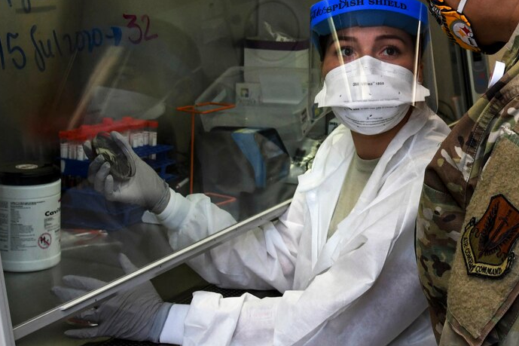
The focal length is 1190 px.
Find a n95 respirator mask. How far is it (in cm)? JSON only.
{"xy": [370, 95], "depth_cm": 201.2}
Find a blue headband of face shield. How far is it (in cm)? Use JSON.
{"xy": [368, 13], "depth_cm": 205.3}
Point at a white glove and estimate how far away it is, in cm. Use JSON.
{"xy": [118, 308], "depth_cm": 190.9}
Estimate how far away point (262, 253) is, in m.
2.13
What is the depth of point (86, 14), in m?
1.91
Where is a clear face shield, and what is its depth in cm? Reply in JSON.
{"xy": [370, 58], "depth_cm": 203.3}
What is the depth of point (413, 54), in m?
2.09
